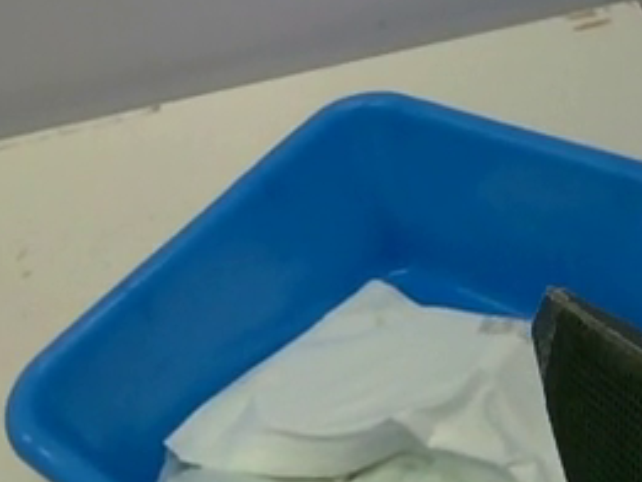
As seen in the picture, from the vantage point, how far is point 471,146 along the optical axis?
0.569 metres

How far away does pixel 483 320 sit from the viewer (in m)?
0.554

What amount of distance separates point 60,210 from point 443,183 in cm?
36.9

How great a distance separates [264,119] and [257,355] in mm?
302

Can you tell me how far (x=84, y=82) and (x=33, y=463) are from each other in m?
0.546

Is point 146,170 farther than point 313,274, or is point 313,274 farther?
point 146,170

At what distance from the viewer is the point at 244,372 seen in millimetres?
597

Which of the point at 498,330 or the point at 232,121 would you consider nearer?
the point at 498,330

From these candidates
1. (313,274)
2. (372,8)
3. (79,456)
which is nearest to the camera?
(79,456)

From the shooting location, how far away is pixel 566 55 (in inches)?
32.10

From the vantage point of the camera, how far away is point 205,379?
575mm

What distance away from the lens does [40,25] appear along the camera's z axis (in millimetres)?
886

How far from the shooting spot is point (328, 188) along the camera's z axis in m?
0.612

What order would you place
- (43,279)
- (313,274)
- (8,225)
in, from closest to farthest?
1. (313,274)
2. (43,279)
3. (8,225)

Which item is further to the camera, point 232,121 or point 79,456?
point 232,121

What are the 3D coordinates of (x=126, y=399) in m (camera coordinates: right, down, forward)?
(-0.107, 0.086, 0.535)

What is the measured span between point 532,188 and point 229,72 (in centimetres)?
44.7

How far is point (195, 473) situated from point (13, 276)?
0.311m

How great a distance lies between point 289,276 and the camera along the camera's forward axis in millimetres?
609

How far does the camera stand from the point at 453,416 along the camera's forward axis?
499mm

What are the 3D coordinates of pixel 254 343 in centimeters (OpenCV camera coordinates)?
(-4.1, 6.2, 60.0)

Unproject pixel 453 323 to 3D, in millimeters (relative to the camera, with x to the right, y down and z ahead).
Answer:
(74, 46, 563)

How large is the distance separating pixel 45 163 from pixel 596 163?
537mm
